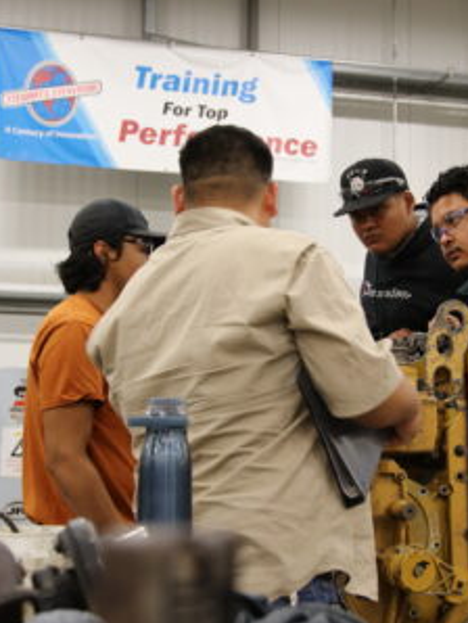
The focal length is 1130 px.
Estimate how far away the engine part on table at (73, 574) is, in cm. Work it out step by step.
Edge pixels: (78, 519), (78, 610)
Actual span ≈ 10.5 cm
Apparent span = 610 − 519 = 91 px
Distance from the camera = focal length × actual span ÷ apparent span = 1130 × 10.5 ÷ 91 = 130.4 cm
